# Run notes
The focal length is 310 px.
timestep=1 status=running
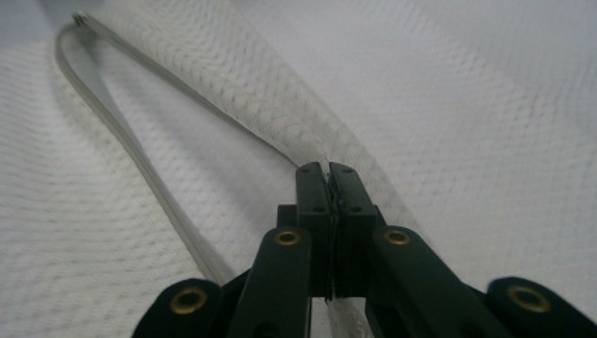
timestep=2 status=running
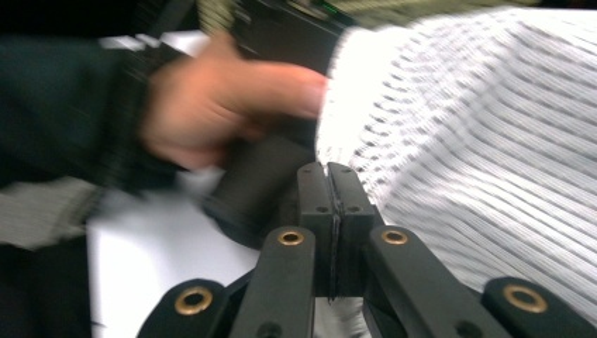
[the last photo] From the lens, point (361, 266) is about 0.078 meters away.
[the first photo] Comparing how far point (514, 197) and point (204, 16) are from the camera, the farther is point (204, 16).
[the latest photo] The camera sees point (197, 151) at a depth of 0.181 meters.
